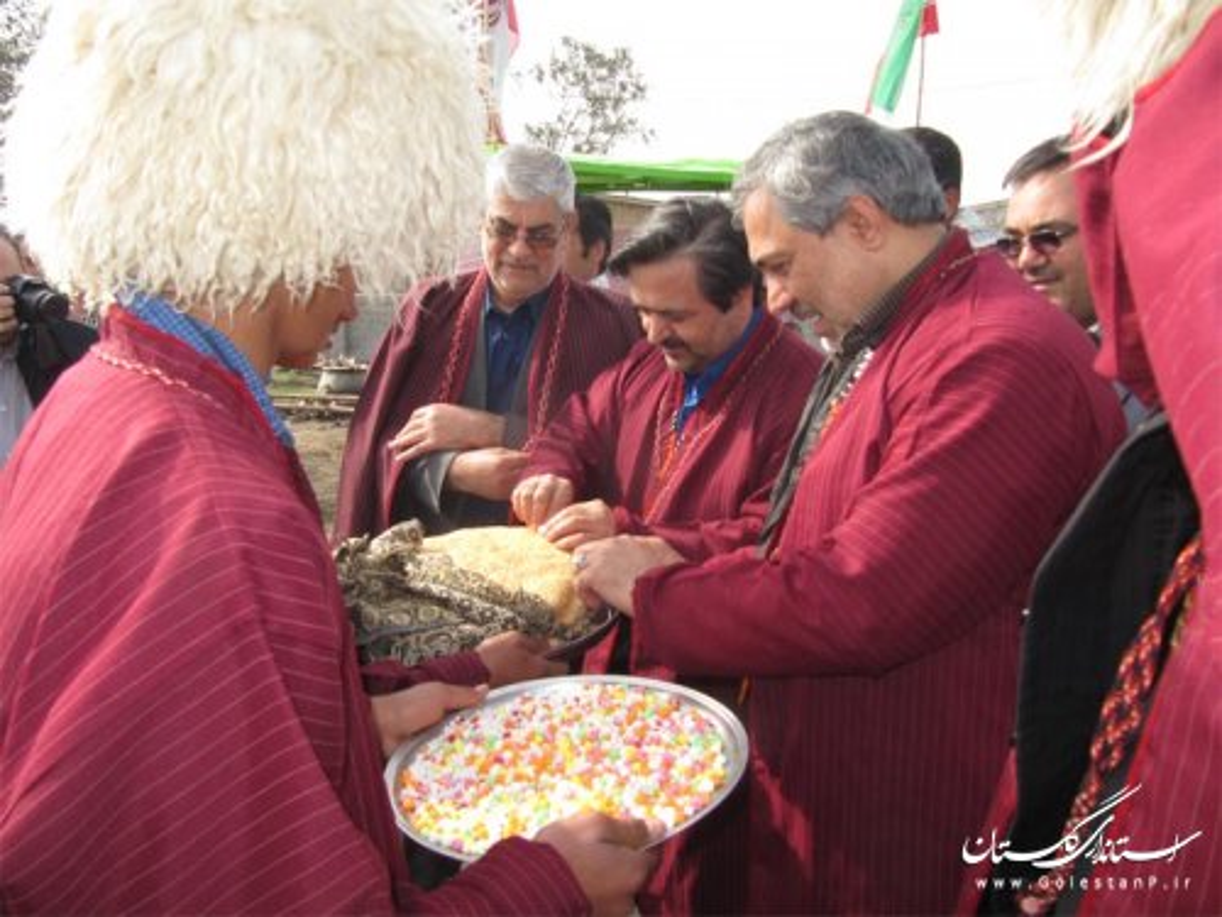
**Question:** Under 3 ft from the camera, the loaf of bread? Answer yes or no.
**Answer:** No.

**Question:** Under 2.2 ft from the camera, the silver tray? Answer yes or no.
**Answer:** No.

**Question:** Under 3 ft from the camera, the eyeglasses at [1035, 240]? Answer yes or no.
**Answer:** No.

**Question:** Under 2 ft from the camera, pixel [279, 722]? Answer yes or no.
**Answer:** No.

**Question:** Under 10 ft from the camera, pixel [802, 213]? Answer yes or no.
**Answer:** Yes.

